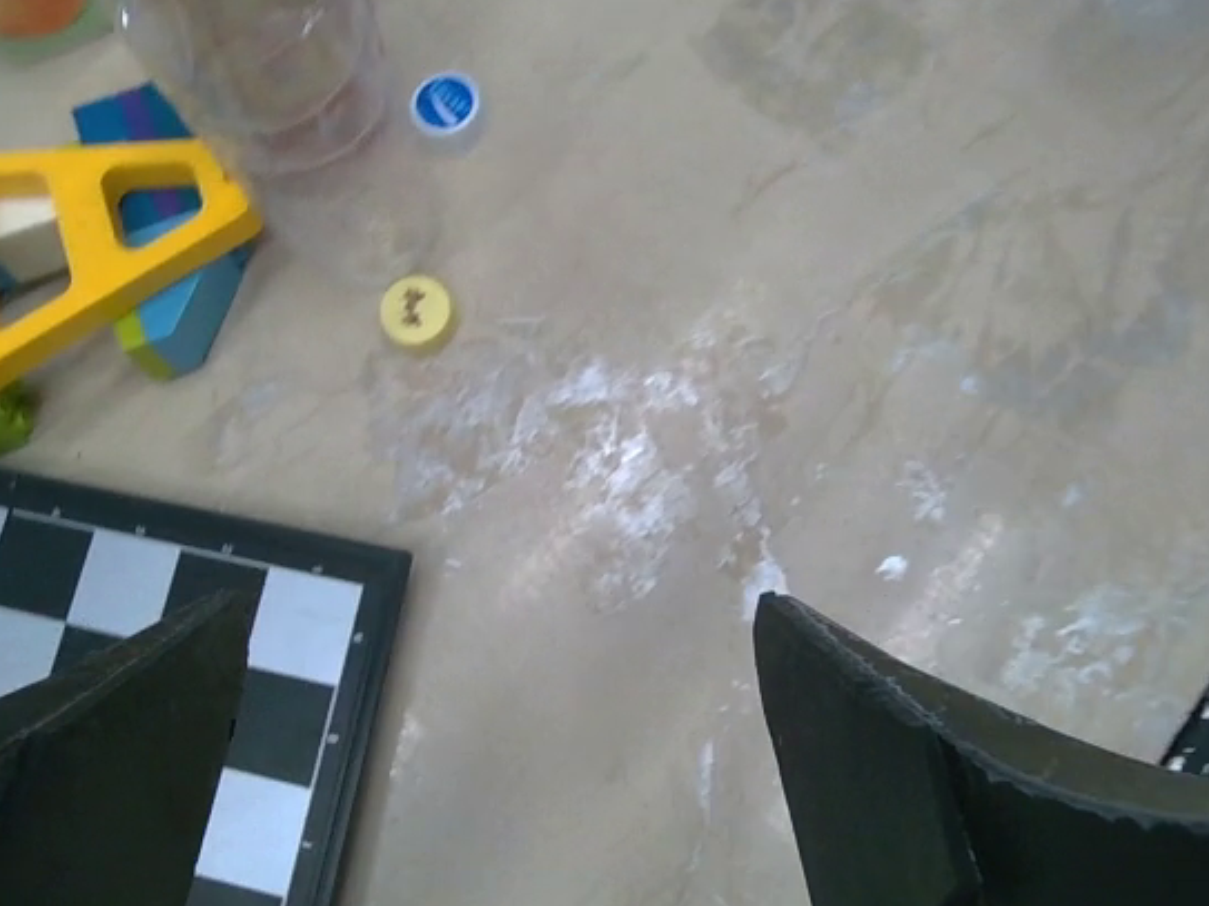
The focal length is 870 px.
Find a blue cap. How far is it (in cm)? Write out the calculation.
Location: (446, 103)
Opposite edges: (410, 104), (479, 104)
Apparent size = 479 − 410 = 69 px
Real size ≈ 2.9 cm
Distance from the camera = focal length × real size / apparent size = 870 × 2.9 / 69 = 36.6 cm
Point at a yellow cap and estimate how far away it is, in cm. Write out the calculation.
Location: (415, 312)
Opposite edges: (379, 312), (455, 312)
Apparent size = 455 − 379 = 76 px
Real size ≈ 3.0 cm
Distance from the camera = focal length × real size / apparent size = 870 × 3.0 / 76 = 34.3 cm
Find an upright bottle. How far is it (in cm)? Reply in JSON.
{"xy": [254, 27], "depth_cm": 21.0}
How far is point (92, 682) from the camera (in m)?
0.10
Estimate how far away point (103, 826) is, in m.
0.10
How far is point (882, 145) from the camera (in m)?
0.35
